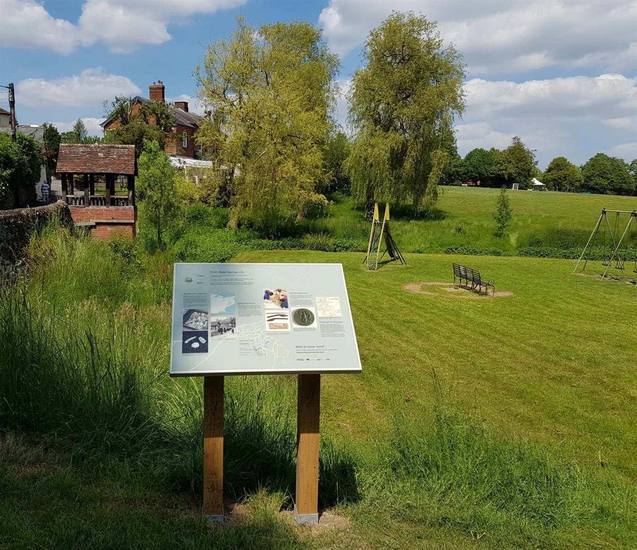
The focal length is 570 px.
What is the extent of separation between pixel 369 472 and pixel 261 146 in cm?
2799

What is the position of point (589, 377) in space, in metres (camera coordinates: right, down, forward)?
(4.99, 1.88, 10.48)

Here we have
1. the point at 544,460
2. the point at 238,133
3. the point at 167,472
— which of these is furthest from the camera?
the point at 238,133

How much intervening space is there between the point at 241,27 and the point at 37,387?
32123 millimetres

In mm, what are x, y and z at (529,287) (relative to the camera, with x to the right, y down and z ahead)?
(7497, 443, 20203)

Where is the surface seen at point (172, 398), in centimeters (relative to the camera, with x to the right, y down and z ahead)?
(-148, 125, 578)

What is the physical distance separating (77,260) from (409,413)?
7287 mm

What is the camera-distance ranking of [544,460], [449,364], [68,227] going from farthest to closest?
[68,227]
[449,364]
[544,460]

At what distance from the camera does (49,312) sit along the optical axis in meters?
6.91

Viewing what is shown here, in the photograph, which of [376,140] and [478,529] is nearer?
[478,529]

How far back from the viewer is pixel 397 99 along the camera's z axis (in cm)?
3681

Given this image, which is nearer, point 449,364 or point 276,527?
point 276,527

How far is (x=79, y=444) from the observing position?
4.49 m

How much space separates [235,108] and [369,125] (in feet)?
31.1

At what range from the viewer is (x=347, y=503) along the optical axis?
432cm

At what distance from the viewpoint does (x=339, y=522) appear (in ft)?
13.3

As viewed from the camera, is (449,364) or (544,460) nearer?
(544,460)

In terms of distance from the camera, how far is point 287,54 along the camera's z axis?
3700 centimetres

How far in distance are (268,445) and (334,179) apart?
4503 cm

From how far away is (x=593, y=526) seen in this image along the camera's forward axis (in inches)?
168

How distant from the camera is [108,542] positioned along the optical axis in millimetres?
3277

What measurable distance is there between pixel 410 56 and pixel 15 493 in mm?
37539

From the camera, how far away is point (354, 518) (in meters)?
4.07
